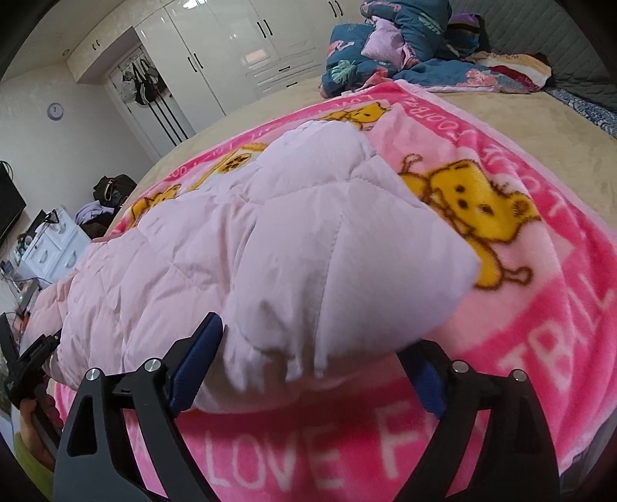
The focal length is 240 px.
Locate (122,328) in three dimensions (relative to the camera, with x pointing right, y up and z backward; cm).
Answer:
(-14.3, -5.8, -13.6)

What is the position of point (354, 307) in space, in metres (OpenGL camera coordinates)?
(0.017, -0.019, -0.083)

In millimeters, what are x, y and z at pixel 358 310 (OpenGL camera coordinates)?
(19, -20, -82)

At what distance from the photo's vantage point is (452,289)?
0.077m

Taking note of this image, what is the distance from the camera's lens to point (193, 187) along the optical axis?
54.4cm

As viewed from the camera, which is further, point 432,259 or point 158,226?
point 158,226

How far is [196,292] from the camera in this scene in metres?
0.137

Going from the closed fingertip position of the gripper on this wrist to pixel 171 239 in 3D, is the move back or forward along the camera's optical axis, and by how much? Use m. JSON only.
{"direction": "forward", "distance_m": 0.043}

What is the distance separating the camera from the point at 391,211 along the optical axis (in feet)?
0.301

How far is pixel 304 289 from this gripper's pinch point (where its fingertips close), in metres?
0.046

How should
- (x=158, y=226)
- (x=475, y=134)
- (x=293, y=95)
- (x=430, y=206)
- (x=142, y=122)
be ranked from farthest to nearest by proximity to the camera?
(x=142, y=122) → (x=293, y=95) → (x=475, y=134) → (x=430, y=206) → (x=158, y=226)

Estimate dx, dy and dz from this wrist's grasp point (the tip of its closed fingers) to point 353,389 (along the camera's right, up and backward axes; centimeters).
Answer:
(3.1, -5.6, -1.2)

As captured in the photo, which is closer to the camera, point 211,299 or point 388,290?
point 388,290

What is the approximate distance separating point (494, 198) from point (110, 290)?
0.396 m

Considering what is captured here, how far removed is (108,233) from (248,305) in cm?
108.4

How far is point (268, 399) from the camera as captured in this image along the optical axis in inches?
4.08

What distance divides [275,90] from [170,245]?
102.85 inches

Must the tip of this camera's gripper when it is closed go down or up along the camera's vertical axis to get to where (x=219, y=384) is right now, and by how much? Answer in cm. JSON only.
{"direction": "down", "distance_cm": 3.0}

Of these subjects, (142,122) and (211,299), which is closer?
(211,299)

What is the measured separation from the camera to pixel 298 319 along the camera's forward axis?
8.8 cm

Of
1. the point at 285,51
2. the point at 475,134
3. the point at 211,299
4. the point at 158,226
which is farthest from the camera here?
the point at 285,51

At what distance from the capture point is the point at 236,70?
6.030 feet

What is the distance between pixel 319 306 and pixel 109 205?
232.7cm

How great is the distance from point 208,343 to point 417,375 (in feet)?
0.296

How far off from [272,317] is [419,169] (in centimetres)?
26.5

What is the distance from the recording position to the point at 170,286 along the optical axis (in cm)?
14.3

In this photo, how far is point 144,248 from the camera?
0.181m
